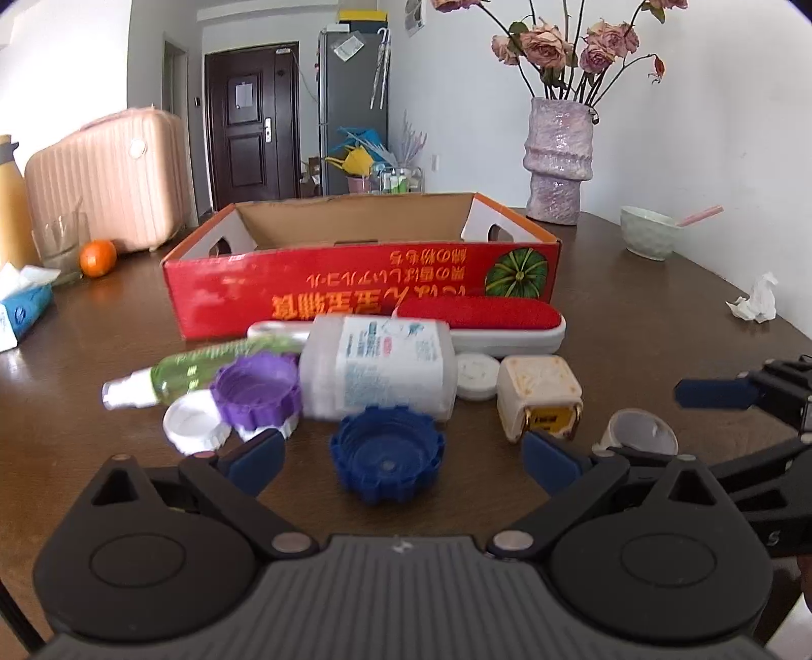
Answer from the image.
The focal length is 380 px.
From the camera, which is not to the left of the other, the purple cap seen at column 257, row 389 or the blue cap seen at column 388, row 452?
the blue cap
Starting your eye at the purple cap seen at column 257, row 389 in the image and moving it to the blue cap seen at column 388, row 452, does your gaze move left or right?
right
